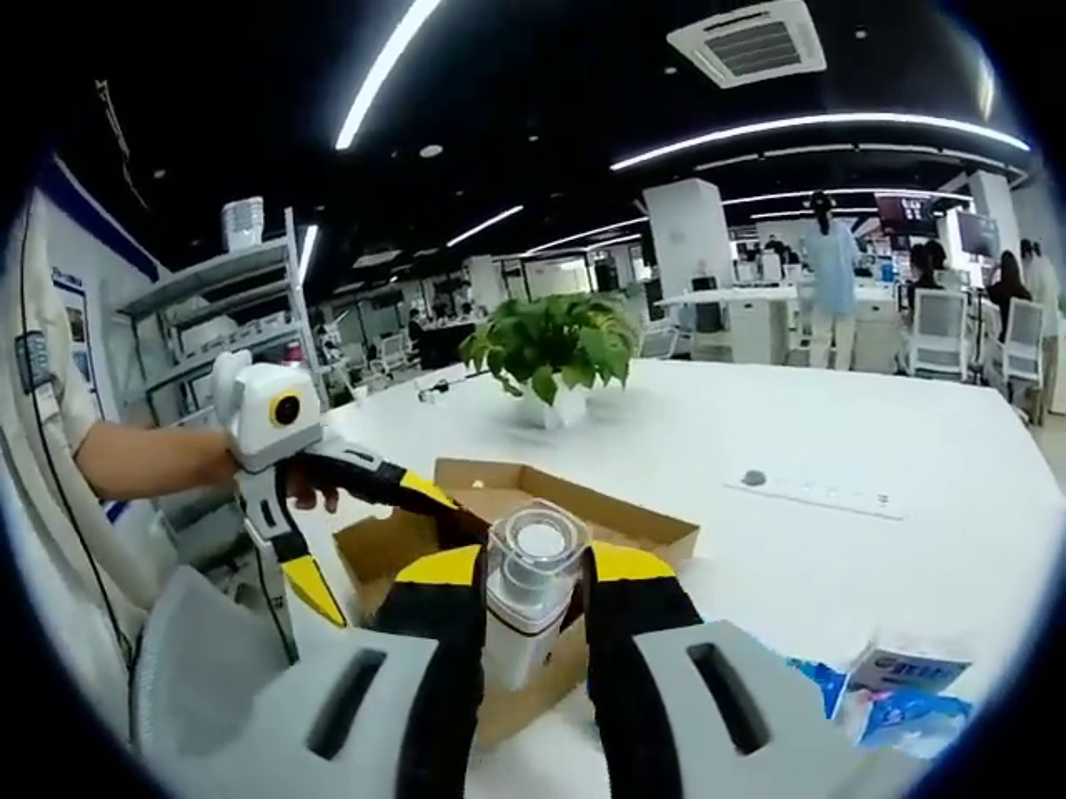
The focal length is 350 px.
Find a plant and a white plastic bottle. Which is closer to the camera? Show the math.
Plant: pixel (575, 337), depth: about 68.4 cm
White plastic bottle: pixel (538, 541), depth: about 10.1 cm
Compare the depths: 10.1 < 68.4
Closer to the camera: white plastic bottle
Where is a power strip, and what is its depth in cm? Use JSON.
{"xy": [811, 491], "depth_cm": 35.3}
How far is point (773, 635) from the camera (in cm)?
20.1
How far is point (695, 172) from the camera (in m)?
4.332
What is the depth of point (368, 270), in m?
5.585
